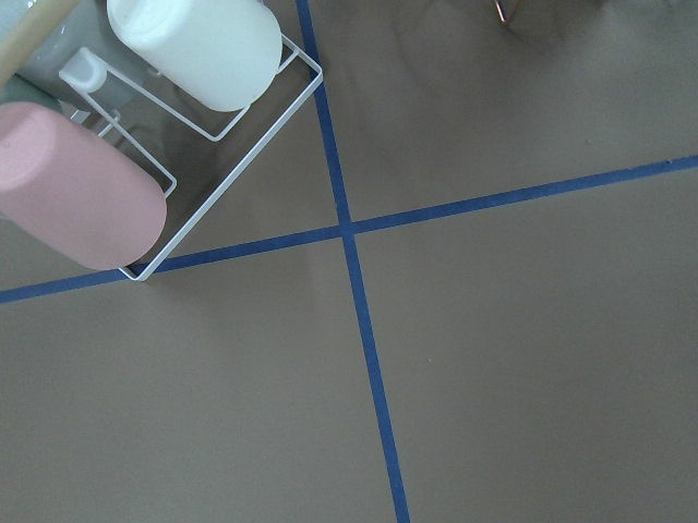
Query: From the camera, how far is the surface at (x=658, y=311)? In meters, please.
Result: 0.394 m
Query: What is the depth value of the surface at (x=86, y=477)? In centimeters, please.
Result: 39.6 cm
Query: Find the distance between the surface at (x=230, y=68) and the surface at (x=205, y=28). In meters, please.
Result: 0.028 m
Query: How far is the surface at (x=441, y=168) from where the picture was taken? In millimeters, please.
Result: 406 mm
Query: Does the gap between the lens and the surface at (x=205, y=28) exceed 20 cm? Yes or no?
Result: yes
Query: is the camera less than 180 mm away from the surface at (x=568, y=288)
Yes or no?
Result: no
